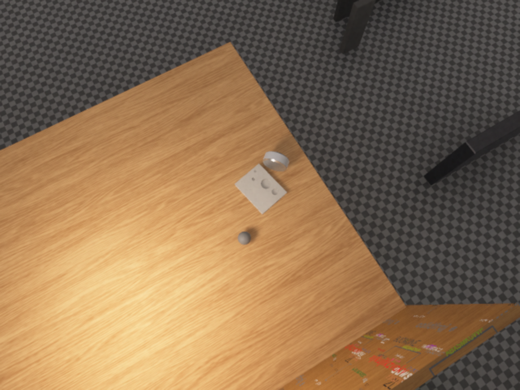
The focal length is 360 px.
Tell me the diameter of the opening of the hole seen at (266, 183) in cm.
4 cm.

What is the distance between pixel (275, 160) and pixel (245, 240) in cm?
27 cm.

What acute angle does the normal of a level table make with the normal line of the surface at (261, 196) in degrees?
0 degrees.

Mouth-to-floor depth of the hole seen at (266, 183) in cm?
1 cm.

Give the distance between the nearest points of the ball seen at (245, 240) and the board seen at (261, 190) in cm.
8 cm.

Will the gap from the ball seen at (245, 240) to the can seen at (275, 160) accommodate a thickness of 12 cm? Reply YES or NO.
YES.

